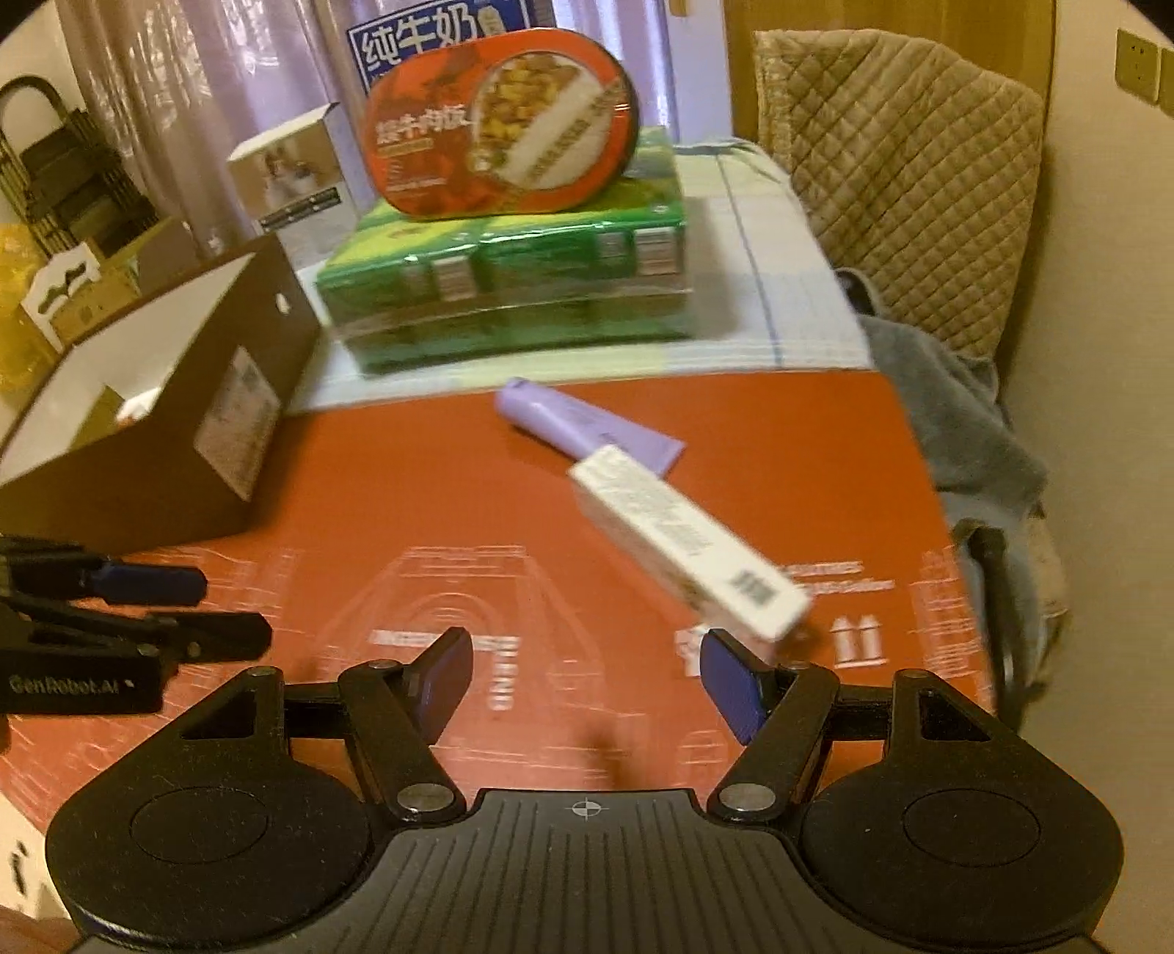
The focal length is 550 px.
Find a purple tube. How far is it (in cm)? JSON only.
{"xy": [572, 425], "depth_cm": 31.2}
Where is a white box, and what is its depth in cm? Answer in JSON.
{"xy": [690, 555], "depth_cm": 22.7}
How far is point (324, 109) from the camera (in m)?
0.471
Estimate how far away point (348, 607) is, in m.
0.285
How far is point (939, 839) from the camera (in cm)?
4.3
